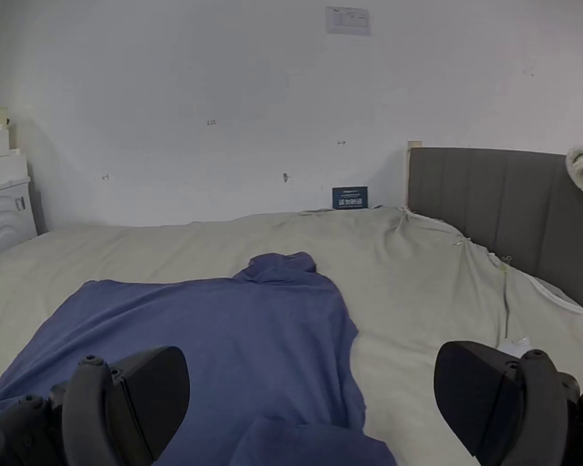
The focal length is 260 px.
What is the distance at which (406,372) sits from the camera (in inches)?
12.55

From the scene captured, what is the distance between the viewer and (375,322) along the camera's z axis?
43.1cm

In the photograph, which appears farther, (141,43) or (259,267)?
(141,43)

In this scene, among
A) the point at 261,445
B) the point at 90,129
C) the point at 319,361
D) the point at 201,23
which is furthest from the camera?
the point at 90,129

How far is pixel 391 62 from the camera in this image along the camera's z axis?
3.470 feet

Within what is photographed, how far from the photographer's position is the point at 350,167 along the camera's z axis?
121.8 cm

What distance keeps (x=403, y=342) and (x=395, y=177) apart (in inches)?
40.54

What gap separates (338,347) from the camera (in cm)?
38.1

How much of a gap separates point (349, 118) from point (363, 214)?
46.9cm

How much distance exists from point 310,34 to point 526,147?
1.48 m

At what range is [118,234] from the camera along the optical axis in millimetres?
1040

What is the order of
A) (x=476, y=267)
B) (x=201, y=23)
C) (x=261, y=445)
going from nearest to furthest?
1. (x=261, y=445)
2. (x=476, y=267)
3. (x=201, y=23)

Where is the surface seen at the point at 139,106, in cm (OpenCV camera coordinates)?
(-78.2, -62.3, 109.5)

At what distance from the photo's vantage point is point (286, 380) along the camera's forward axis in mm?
329

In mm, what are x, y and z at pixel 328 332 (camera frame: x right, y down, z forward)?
(58, 165, 412)

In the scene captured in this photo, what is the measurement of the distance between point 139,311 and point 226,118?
3.132 feet

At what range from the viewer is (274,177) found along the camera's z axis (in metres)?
1.22

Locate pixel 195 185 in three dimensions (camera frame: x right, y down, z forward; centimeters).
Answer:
(-46.8, -22.5, 122.4)

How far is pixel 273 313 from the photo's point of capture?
475mm

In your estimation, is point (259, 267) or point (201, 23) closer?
point (259, 267)

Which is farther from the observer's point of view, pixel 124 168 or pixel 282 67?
pixel 124 168

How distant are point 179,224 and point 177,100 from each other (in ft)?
2.02

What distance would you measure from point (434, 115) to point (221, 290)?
1.28 meters
